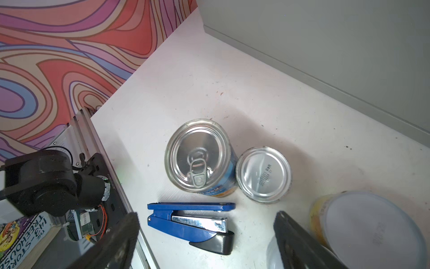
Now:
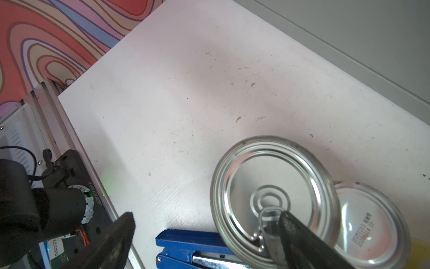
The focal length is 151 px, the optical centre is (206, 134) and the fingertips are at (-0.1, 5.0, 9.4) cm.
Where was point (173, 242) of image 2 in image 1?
[158, 205]
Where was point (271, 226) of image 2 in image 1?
[196, 169]
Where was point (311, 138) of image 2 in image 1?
[262, 127]
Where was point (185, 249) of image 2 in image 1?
[167, 209]
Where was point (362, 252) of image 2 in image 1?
[263, 189]
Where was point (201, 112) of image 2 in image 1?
[184, 118]
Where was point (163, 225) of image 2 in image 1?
[156, 200]
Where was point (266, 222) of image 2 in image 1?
[194, 167]
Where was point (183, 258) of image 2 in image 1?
[165, 217]
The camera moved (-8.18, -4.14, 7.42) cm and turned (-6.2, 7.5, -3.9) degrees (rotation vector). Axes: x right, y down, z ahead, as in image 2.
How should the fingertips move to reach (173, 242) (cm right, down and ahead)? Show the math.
Match in image 1: (158, 205)
Lens distortion: small
With the camera's turn undone = (158, 205) rotated by (6.2, -7.5, 3.9) degrees = (134, 185)
Disparity in y = 185 - 242 = -57 px
Pixels from centre = 185 - 134 = 51 px
Depth = (focal length * move down - pixels from centre * move ahead) / disparity = (151 * (-4.14) - 51 * 7.42) / (-57) = (-625.14 - 378.42) / (-57) = -1003.56 / (-57) = 17.6 cm
Right of the camera ≈ -3.8 cm
Down from the camera ≈ 11.9 cm
From the fingertips = (right, down, depth) - fingertips = (-3.8, 11.9, 17.6) - (-0.1, 5.0, 9.4) = (-3.7, 6.9, 8.2) cm
Between the fingers? no
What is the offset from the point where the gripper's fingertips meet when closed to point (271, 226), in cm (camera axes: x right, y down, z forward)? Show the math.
Match in image 1: (196, 169)
Lens distortion: small
With the camera's turn undone = (196, 169) rotated by (6.2, -7.5, 3.9) degrees = (174, 151)
Disparity in x = 174 - 271 = -97 px
Pixels from centre = 174 - 206 = -32 px
Depth = (focal length * move right - pixels from centre * move ahead) / disparity = (151 * (-8.18) - (-32) * 7.42) / (-97) = (-1235.18 - (-237.44)) / (-97) = -997.74 / (-97) = 10.3 cm
Right of the camera ≈ 4.5 cm
Down from the camera ≈ 5.9 cm
From the fingertips = (right, down, depth) - fingertips = (4.5, 5.9, 10.3) - (-0.1, 5.0, 9.4) = (4.6, 0.9, 0.9) cm
Between the fingers? maybe
